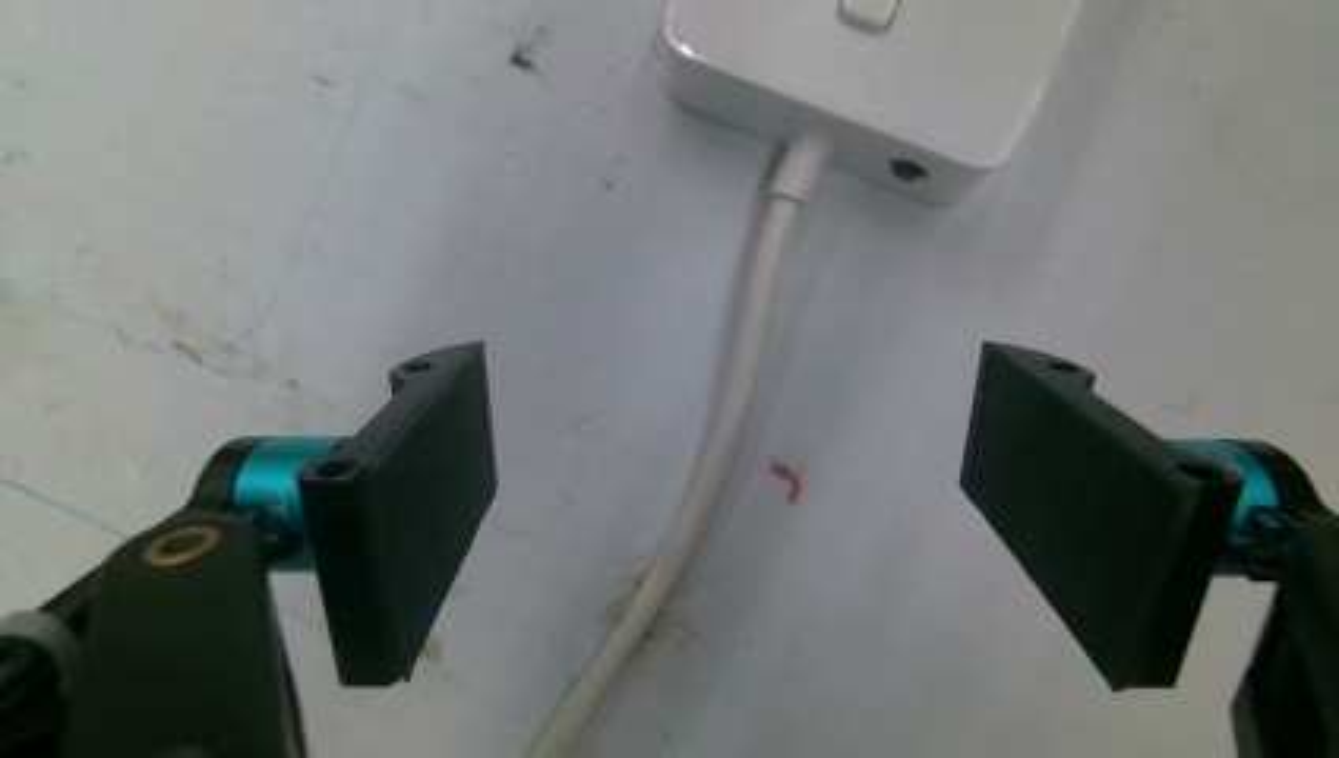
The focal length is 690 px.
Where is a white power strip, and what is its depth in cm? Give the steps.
Location: (907, 74)
Opposite edges: (683, 101), (1037, 101)
Apparent size = 1037 − 683 = 354 px
Real size ≈ 8.3 cm
Distance = focal length × real size / apparent size = 690 × 8.3 / 354 = 16.2 cm
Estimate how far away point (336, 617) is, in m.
0.072
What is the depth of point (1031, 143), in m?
0.179
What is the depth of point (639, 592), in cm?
18.3
